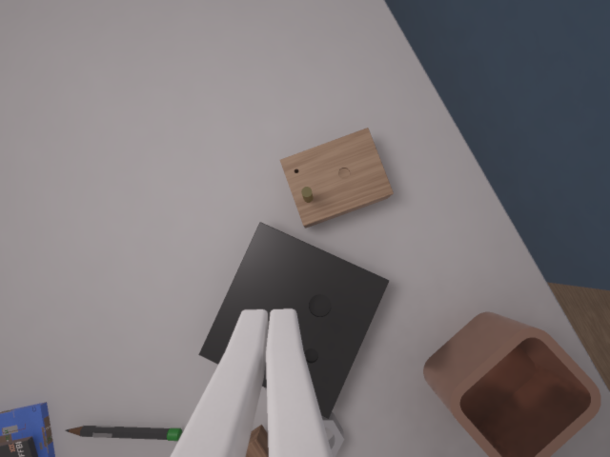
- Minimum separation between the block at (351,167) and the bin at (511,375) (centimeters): 13.5 cm
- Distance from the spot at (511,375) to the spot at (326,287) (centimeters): 18.5 cm
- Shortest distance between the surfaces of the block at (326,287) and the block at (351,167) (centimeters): 1.2 cm
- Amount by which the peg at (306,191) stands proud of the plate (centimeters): 3.1 cm
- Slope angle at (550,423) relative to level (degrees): 90°
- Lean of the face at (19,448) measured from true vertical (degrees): 82°
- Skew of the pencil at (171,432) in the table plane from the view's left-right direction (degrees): 1°
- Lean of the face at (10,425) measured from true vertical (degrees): 90°
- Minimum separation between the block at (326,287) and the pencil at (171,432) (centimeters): 7.7 cm
